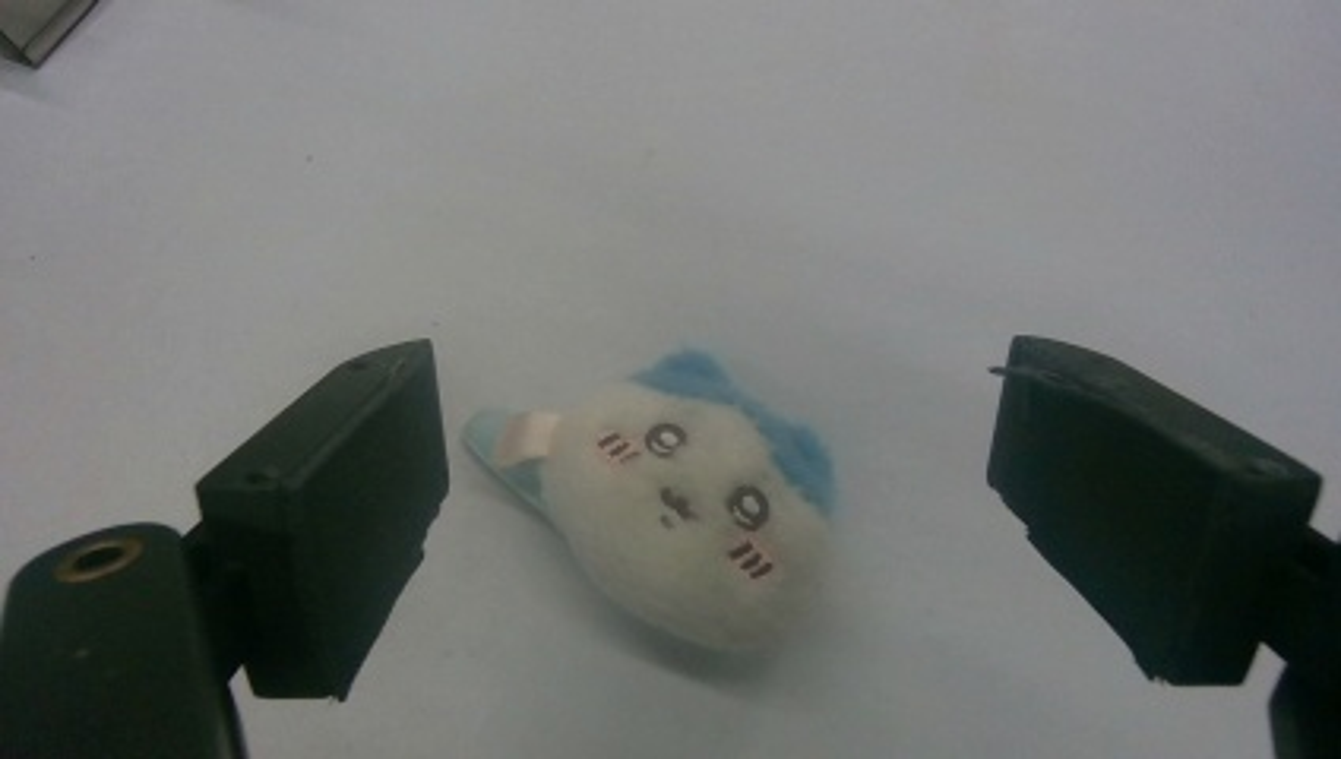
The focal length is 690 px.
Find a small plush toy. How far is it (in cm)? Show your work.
Location: (678, 482)
Edges: (594, 400), (802, 608)
Size in the image = √((802 − 594)² + (608 − 400)²) = 294 px
Physical size ≈ 5.9 cm
Depth = focal length × physical size / size in the image = 690 × 5.9 / 294 = 13.8 cm
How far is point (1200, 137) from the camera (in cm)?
22.9
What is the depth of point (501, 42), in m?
0.22
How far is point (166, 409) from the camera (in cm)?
16.4
